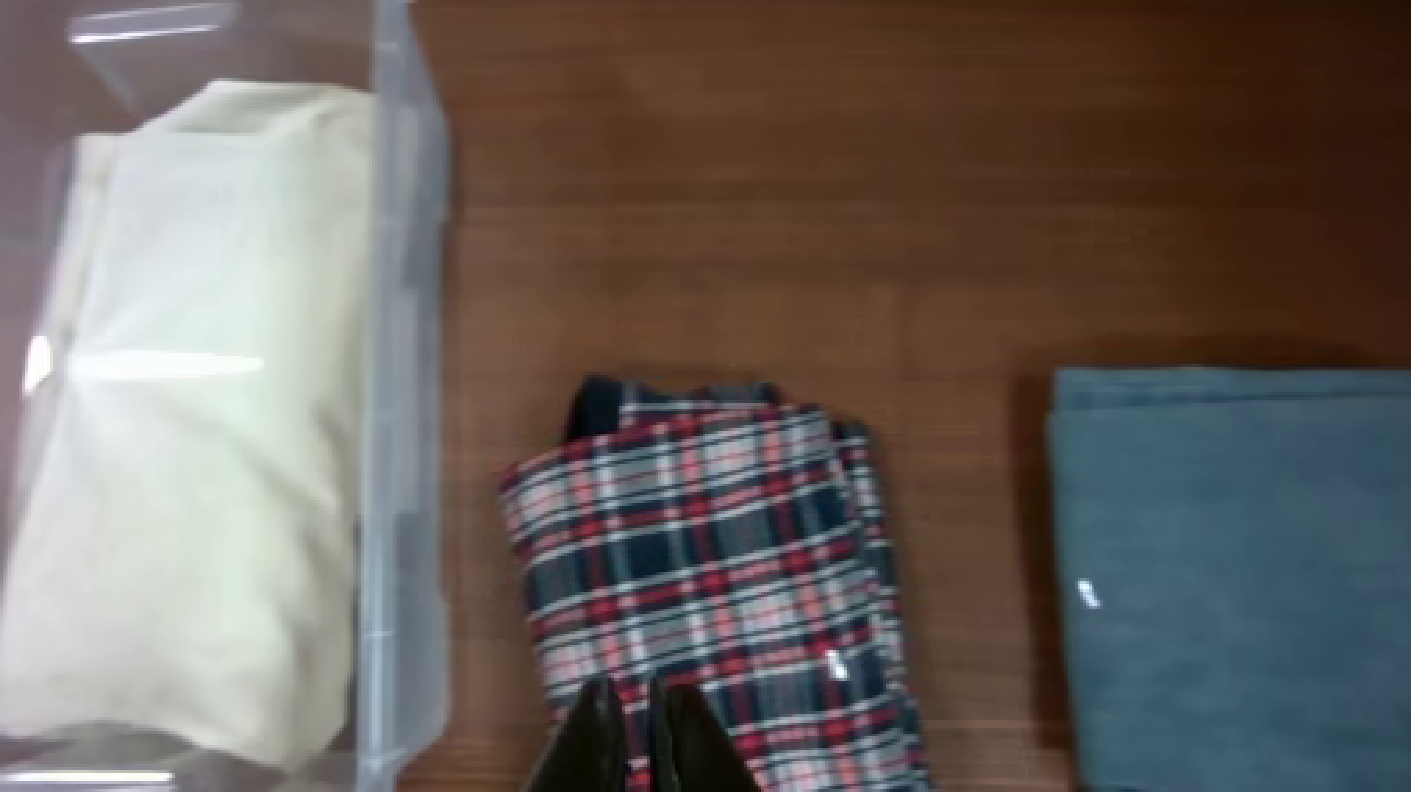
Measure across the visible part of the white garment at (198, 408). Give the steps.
Actual size ≈ 31.6 cm
Edge pixels: (164, 728), (234, 82)
Apparent size = √((234 - 164)² + (728 - 82)²) = 650 px
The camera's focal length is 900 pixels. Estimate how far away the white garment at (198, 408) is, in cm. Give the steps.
Depth = focal length × actual size / apparent size = 900 × 31.6 / 650 = 43.8 cm
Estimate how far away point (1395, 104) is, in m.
0.482
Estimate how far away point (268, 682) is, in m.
0.387
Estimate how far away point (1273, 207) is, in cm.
47.2
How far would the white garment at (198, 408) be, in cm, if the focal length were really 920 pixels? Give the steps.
Depth = focal length × actual size / apparent size = 920 × 31.6 / 650 = 44.7 cm
